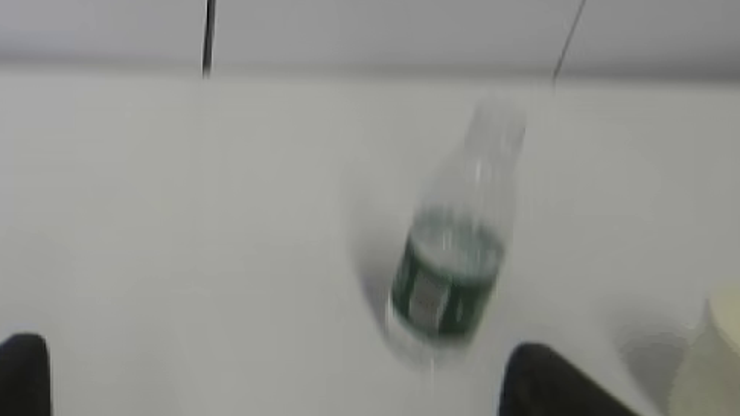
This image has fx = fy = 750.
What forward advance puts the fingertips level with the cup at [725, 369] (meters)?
approx. 0.240 m
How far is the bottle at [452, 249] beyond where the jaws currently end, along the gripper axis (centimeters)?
approx. 28.0 cm
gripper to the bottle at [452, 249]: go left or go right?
right
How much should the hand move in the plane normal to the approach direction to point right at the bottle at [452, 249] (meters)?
0.099 m right, then 0.117 m down
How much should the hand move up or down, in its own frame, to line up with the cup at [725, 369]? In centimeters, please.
16.8 cm down
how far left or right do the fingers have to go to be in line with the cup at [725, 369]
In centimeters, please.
24.0 cm right
